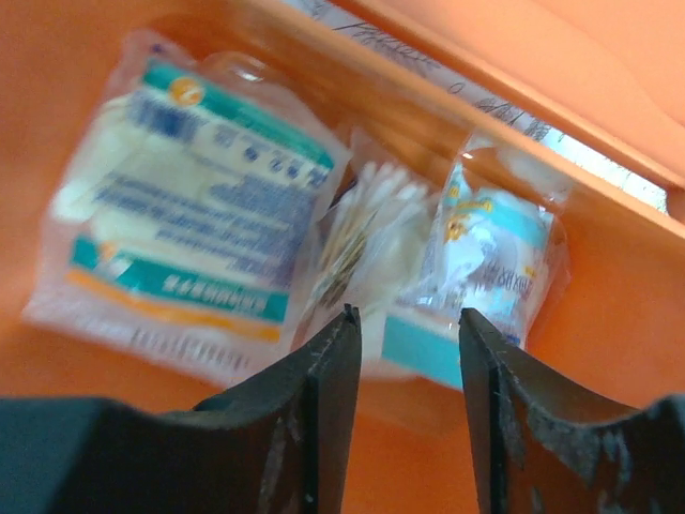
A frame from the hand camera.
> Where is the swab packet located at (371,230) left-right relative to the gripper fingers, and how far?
0.017 m to the left
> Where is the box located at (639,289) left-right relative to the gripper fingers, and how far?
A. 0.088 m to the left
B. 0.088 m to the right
B
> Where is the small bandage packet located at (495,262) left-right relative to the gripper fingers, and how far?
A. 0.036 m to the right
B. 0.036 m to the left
A
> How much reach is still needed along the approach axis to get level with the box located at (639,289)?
0.024 m
